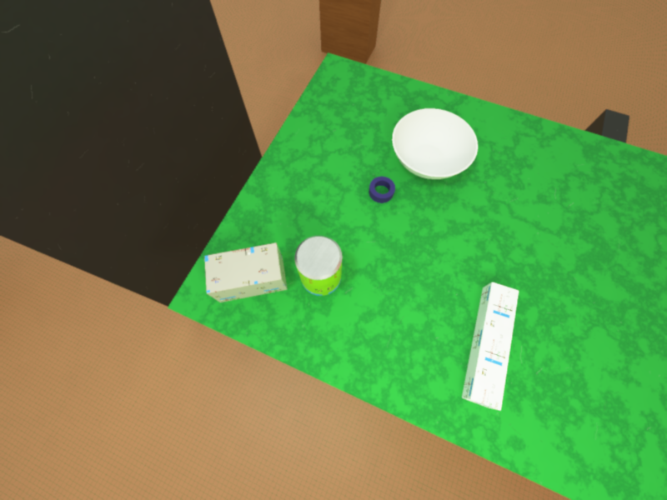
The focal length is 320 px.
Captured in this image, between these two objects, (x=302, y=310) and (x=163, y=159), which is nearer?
(x=302, y=310)

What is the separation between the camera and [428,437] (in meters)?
1.22

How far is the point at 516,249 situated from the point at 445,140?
0.27 meters

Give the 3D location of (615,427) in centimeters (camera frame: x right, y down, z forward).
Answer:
(44.4, 28.0, 50.7)

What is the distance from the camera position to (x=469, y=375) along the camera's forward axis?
0.52m

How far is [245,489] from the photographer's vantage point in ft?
3.80

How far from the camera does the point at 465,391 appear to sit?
516 millimetres

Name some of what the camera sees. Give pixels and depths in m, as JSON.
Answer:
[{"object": "box", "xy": [491, 347], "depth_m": 0.515}, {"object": "bowl", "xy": [434, 143], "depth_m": 0.705}, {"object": "can", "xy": [319, 264], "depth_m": 0.493}]

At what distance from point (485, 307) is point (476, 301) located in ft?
0.11

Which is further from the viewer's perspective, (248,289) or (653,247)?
(653,247)

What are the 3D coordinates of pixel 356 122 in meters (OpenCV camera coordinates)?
(0.052, -0.290, 0.735)

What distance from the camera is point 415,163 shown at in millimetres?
688

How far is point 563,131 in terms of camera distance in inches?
28.46

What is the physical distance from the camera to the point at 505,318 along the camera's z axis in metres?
0.53

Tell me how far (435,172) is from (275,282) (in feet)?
1.33

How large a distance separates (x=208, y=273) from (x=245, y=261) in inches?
2.51

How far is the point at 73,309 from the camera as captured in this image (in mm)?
1402

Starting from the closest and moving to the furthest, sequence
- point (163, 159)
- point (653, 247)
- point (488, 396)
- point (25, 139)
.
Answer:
point (488, 396) < point (25, 139) < point (653, 247) < point (163, 159)
